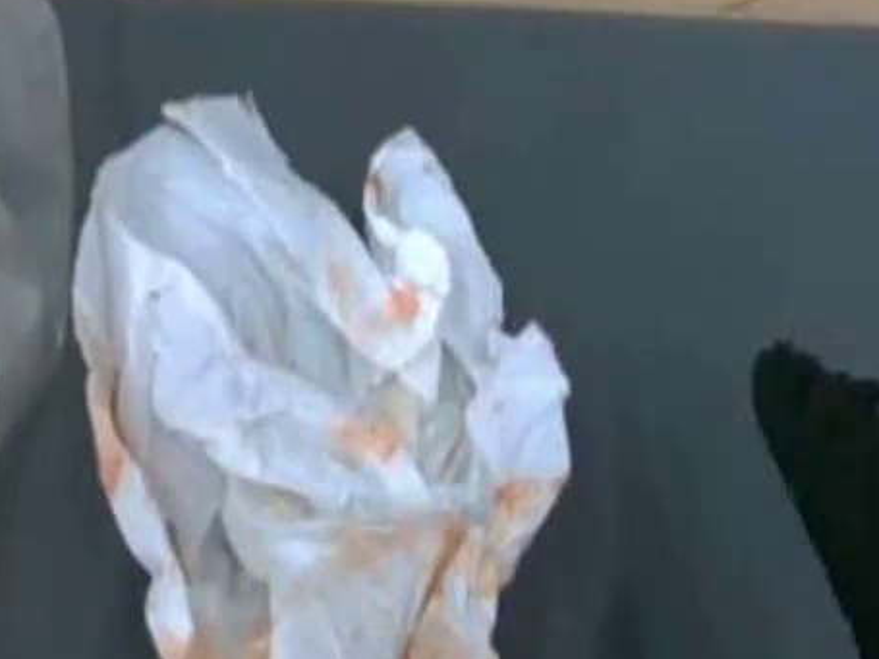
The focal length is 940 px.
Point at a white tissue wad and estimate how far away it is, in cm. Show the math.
Pixel: (335, 445)
Edges: (137, 559), (559, 491)
Size in pixels = sqrt((559 - 137)^2 + (559 - 491)^2) = 427 px
True size: about 6.0 cm
Distance = focal length * true size / size in pixels = 940 * 6.0 / 427 = 13.2 cm
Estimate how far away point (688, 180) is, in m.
0.182
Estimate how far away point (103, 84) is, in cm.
19.5
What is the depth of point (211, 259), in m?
0.158
